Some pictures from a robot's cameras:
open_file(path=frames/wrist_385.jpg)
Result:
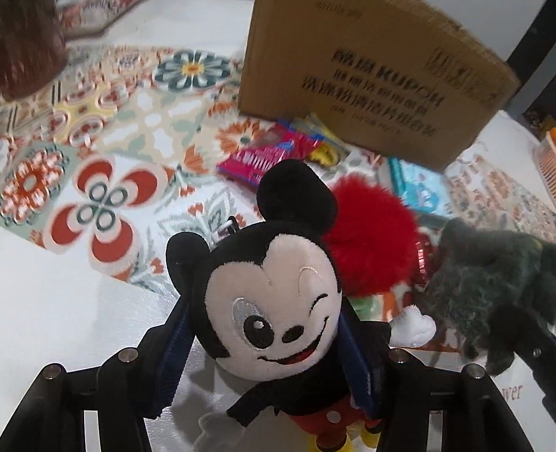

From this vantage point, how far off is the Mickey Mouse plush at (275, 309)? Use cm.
About 8.6 cm
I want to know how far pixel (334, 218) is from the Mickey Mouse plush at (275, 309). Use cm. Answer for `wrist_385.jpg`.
About 5.1 cm
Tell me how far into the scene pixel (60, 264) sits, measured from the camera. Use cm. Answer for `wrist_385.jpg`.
About 15.6 cm
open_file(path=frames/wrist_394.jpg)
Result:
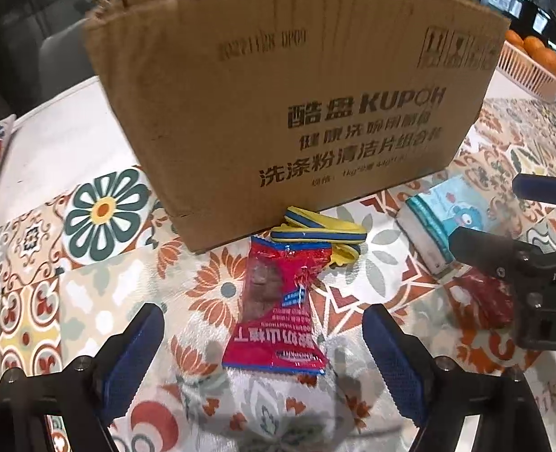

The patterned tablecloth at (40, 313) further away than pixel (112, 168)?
Nope
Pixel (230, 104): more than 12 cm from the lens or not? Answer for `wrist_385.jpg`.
Yep
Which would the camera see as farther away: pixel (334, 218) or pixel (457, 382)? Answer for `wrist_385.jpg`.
Pixel (334, 218)
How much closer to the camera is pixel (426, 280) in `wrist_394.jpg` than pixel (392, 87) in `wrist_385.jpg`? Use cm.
2.6 cm
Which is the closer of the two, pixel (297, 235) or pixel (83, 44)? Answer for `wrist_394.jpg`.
Pixel (297, 235)
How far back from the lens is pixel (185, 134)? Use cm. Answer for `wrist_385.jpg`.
About 23.1 cm
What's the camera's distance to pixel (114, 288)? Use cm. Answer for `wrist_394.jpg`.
About 16.9 cm
